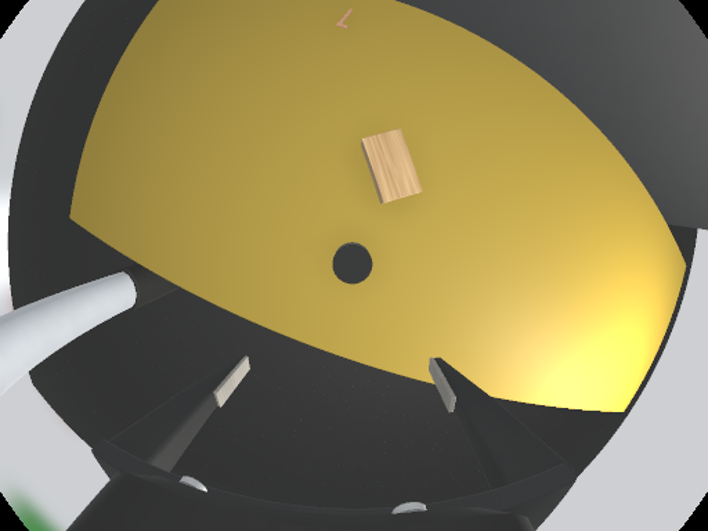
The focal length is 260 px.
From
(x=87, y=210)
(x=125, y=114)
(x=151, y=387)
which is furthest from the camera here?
(x=151, y=387)

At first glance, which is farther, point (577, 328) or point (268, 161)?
point (577, 328)

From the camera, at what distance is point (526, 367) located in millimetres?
434

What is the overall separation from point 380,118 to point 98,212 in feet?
1.968

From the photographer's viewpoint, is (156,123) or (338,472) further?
(338,472)

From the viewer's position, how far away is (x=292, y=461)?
62.45 inches

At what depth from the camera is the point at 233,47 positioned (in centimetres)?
31.5

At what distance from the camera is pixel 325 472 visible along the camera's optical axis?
1613mm

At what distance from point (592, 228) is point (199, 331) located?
1814 millimetres

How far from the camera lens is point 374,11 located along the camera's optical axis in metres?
0.306

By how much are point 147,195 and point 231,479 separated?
260.6 centimetres

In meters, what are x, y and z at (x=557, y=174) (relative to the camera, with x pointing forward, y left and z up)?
(0.363, -0.381, 0.169)

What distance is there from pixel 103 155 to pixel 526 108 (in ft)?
2.800

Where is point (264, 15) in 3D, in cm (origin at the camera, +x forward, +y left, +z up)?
(30.2, 16.4, 45.8)

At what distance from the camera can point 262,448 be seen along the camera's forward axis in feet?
5.123

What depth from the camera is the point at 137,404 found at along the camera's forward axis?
151.8 centimetres

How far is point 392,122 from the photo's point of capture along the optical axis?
1.149 feet
